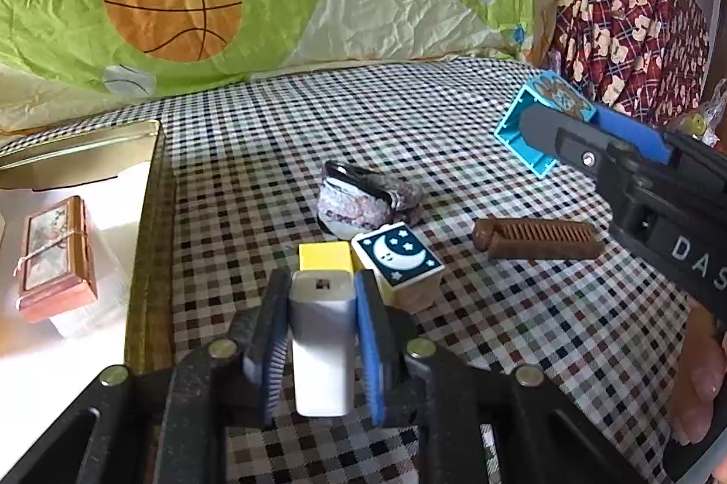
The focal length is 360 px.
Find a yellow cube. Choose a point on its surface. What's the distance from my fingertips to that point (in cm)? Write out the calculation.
Where the fingertips would meet: at (320, 283), depth ≈ 13.1 cm
Yellow cube: at (325, 257), depth ≈ 17.2 cm
Ahead = object depth − fingertip depth = 17.2 − 13.1 = 4.1 cm
Right of the fingertips ≈ 0.2 cm
Down from the fingertips ≈ -0.2 cm
Straight-line distance = √(ahead² + right² + down²) = √(4.1² + 0.2² + (-0.2)²) = 4.1 cm
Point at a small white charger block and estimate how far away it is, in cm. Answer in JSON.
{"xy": [322, 346], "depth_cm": 10.8}
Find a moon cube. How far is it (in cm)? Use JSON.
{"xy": [396, 258], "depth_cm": 16.7}
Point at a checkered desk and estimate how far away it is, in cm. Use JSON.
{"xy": [508, 346], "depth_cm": 15.3}
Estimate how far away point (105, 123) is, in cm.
36.3
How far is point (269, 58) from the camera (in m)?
0.424
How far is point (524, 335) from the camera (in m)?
0.158
